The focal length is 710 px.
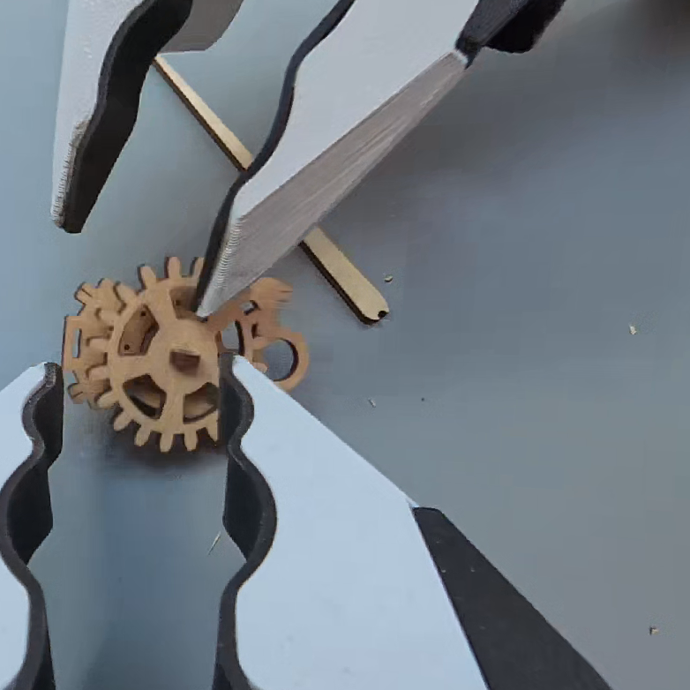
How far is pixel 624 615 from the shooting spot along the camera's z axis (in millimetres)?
201

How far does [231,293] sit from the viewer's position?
0.148 meters

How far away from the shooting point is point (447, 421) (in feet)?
0.674

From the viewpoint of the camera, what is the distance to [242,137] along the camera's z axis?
22.0 cm

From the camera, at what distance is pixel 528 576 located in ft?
0.637
